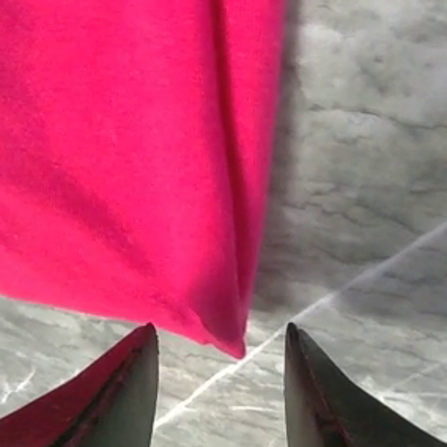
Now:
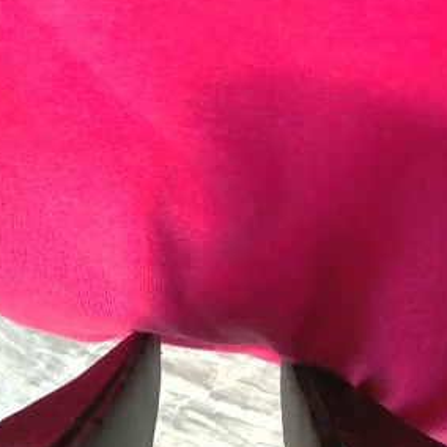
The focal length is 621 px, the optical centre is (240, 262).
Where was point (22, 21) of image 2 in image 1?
out of view
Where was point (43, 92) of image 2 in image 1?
out of view
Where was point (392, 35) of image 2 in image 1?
out of view
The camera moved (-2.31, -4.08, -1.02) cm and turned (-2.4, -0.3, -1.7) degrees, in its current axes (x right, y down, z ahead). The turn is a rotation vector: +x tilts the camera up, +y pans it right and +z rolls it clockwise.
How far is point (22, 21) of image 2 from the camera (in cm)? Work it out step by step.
In image 1: out of view, so can't triangulate
Depth ≈ 8.5 cm
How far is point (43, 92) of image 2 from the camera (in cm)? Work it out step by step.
In image 1: out of view, so can't triangulate
Depth ≈ 9.2 cm
